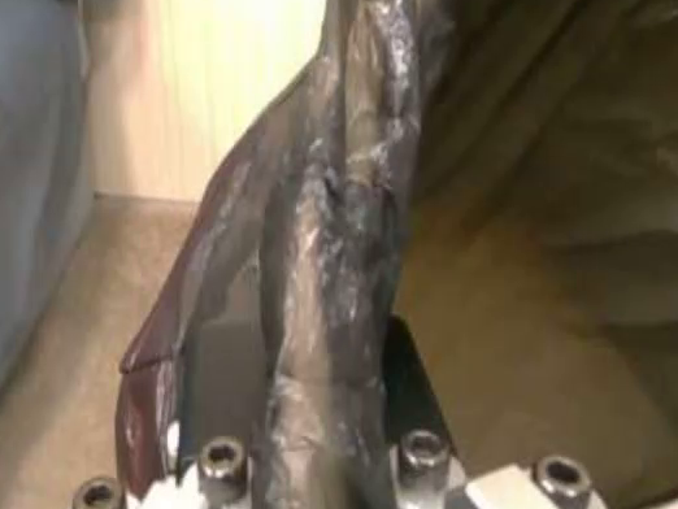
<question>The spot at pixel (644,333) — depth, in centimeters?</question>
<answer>23.4 cm.</answer>
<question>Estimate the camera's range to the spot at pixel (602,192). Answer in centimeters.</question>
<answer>22.0 cm.</answer>
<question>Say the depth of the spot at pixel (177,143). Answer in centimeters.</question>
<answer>92.3 cm.</answer>
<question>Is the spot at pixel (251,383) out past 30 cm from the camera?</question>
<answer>Nope.</answer>
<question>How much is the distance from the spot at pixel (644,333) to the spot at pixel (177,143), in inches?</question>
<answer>30.7 in.</answer>
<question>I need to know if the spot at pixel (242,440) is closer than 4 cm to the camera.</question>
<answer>Nope.</answer>
